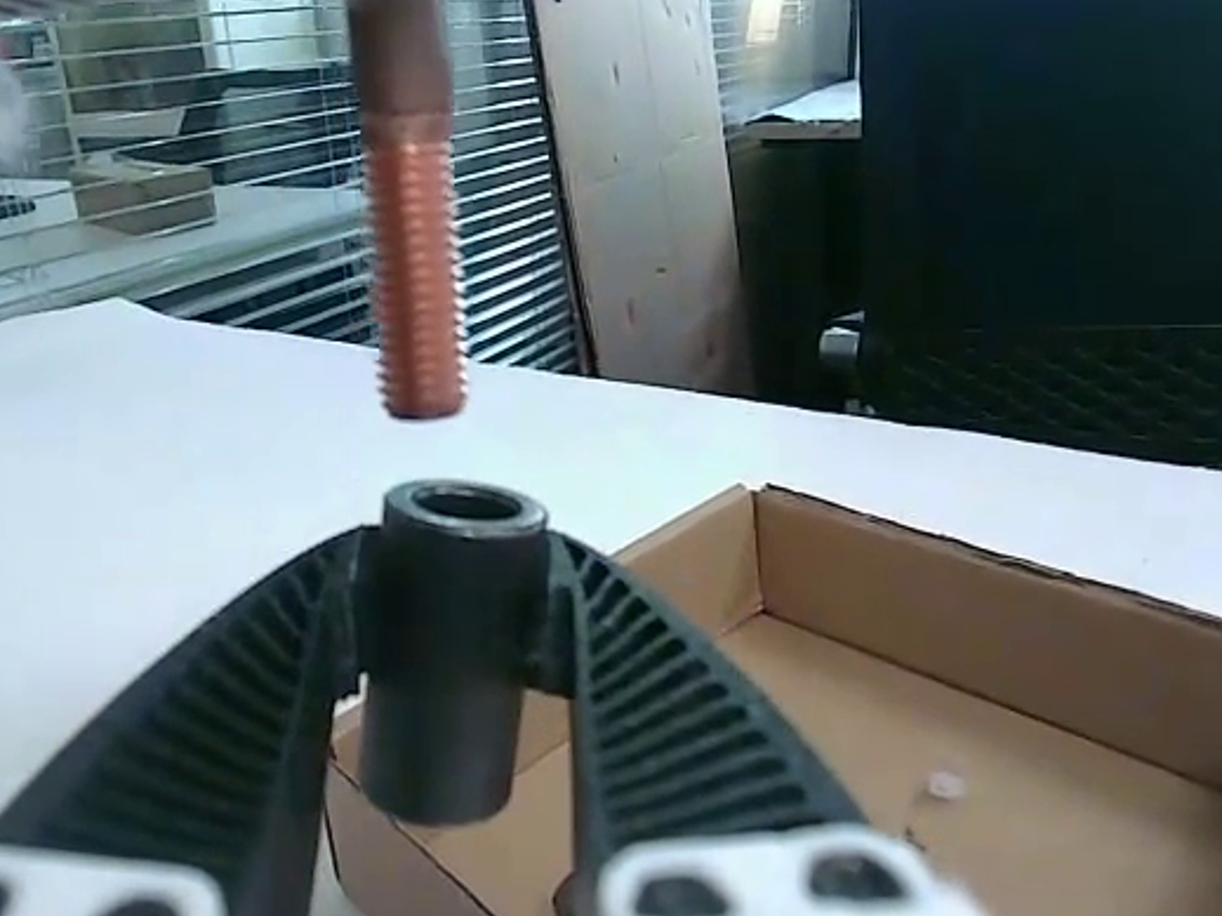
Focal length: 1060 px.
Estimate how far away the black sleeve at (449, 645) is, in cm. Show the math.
Physical size ≈ 4.2 cm
Edges: (437, 825), (460, 482)
Size in the image = √((460 − 437)² + (825 − 482)²) = 344 px
Depth = focal length × physical size ÷ size in the image = 1060 × 4.2 ÷ 344 = 12.9 cm
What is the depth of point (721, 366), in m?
1.30
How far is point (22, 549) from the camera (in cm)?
38.2
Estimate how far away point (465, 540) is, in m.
0.12
